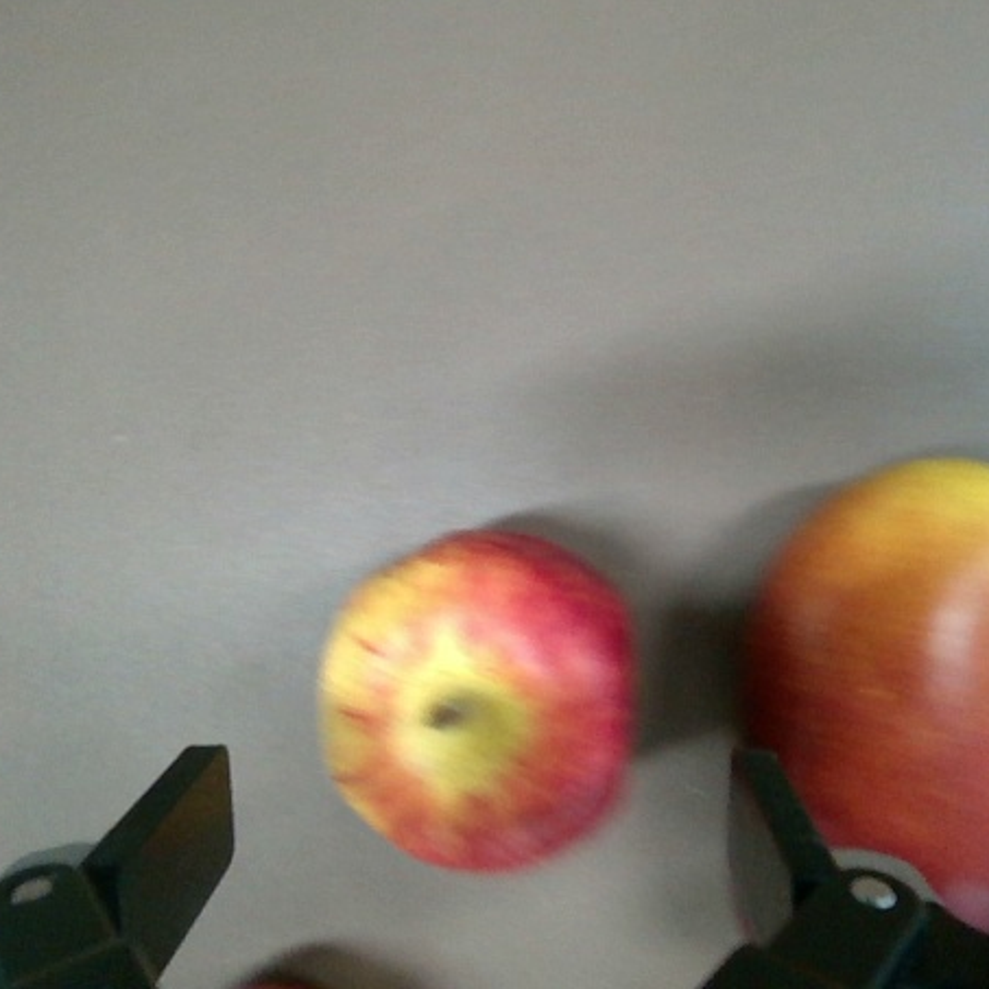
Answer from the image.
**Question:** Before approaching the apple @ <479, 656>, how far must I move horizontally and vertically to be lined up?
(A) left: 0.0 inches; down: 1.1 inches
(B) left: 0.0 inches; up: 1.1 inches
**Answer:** B

